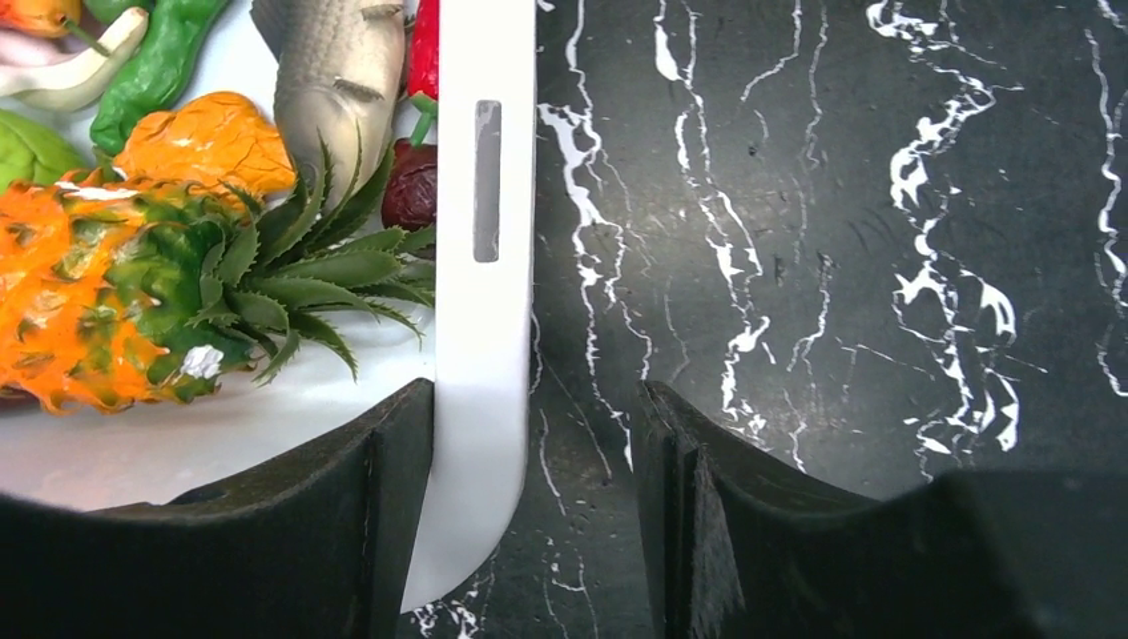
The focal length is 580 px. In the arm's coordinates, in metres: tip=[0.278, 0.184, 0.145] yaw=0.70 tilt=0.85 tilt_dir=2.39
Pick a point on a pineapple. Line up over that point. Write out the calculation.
Pineapple: at (170, 286)
Where the gripper would land: (532, 392)
Error right in the image ≈ -0.135 m
Error up in the image ≈ 0.029 m
Image right, in the arm's axes = (cos(yaw), sin(yaw)) = (cos(0.70), sin(0.70)) = (0.765, 0.644)
Image up, in the arm's axes = (-sin(yaw), cos(yaw)) = (-0.644, 0.765)
Move = error right × image right + error up × image up = -0.135 × (0.765, 0.644) + 0.029 × (-0.644, 0.765) = (-0.122, -0.065) m
Target = tip + move = (0.278, 0.184) + (-0.122, -0.065) = (0.156, 0.119) m
Distance to move = √((-0.122)² + (-0.065)²) = 0.138 m
Lined up to begin with (within 0.02 m)? 0.138 ≥ 0.02, so no
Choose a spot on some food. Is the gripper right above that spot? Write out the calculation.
Food: at (150, 80)
Where the gripper would land: (532, 392)
Error right in the image ≈ -0.190 m
Error up in the image ≈ 0.124 m
Image right, in the arm's axes = (cos(yaw), sin(yaw)) = (cos(0.70), sin(0.70)) = (0.765, 0.644)
Image up, in the arm's axes = (-sin(yaw), cos(yaw)) = (-0.644, 0.765)
Move = error right × image right + error up × image up = -0.190 × (0.765, 0.644) + 0.124 × (-0.644, 0.765) = (-0.225, -0.028) m
Target = tip + move = (0.278, 0.184) + (-0.225, -0.028) = (0.053, 0.156) m
Distance to move = √((-0.225)² + (-0.028)²) = 0.227 m
Lined up (within 0.02 m)? 0.227 ≥ 0.02, so no
